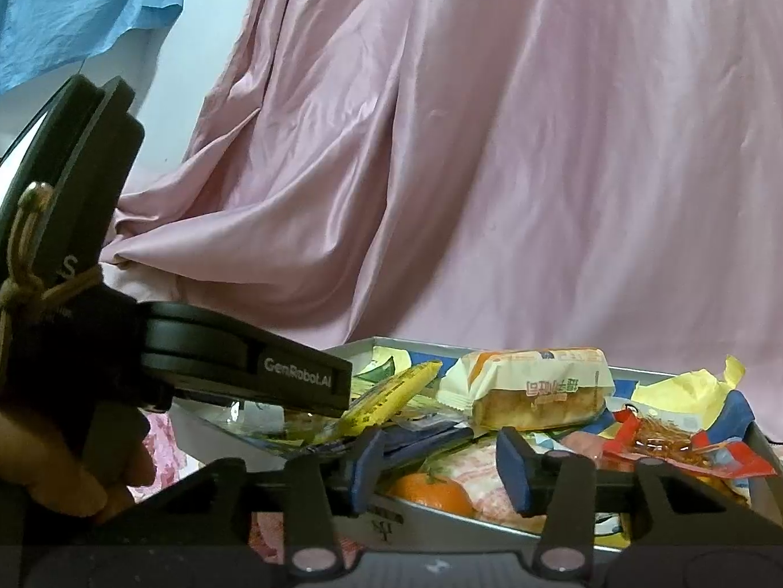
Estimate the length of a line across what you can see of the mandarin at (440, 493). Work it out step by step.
Physical size ≈ 3.3 cm
Opposite edges: (395, 481), (472, 502)
Size in pixels = √((472 − 395)² + (502 − 481)²) = 80 px
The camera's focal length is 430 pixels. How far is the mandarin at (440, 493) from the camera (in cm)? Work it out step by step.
Depth = focal length × physical size ÷ size in pixels = 430 × 3.3 ÷ 80 = 17.7 cm
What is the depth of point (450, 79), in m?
0.411
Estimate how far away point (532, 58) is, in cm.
46.1
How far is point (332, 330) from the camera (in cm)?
48.6
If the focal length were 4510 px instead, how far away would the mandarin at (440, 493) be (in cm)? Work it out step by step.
Depth = focal length × physical size ÷ size in pixels = 4510 × 3.3 ÷ 80 = 186.0 cm
